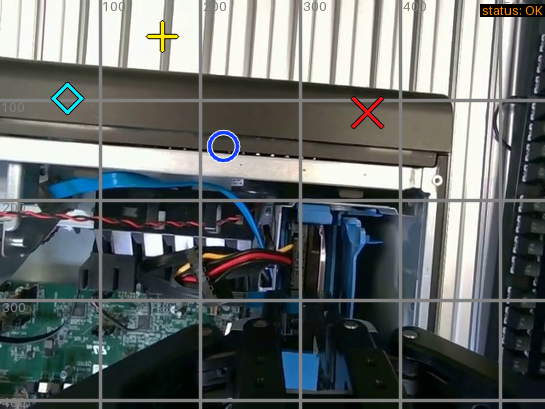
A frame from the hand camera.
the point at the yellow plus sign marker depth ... 32.4 centimeters
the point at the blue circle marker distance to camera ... 15.2 centimeters
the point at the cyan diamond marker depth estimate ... 14.8 centimeters
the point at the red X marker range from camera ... 15.2 centimeters
